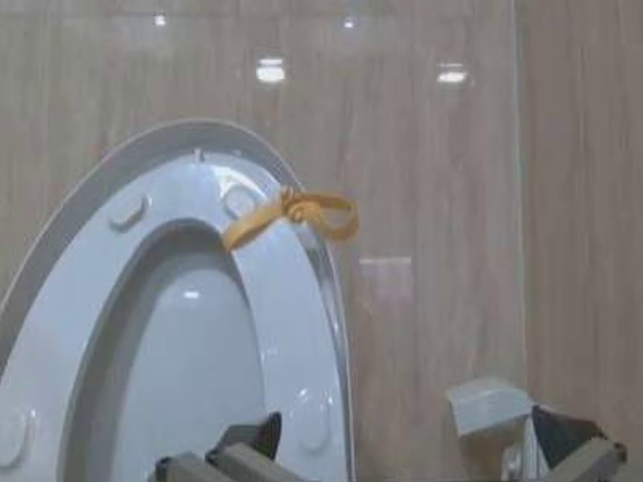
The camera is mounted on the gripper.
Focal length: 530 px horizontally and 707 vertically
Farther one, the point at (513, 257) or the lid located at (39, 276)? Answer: the point at (513, 257)
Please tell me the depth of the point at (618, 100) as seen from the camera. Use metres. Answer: 0.553 m
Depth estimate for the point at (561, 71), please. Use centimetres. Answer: 71.6 cm
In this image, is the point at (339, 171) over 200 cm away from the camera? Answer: no
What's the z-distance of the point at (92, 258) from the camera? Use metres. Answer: 0.647 m
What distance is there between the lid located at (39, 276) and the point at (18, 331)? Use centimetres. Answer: 5.1 cm
